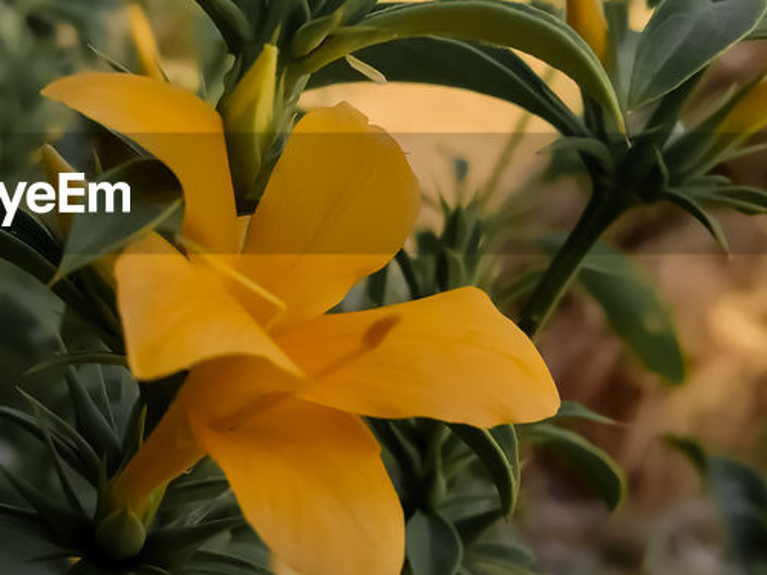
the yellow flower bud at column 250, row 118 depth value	8 cm
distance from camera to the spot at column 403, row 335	8 cm
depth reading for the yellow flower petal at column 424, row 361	8 cm
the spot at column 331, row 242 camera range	9 cm
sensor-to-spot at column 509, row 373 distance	8 cm
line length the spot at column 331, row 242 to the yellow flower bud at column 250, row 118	1 cm
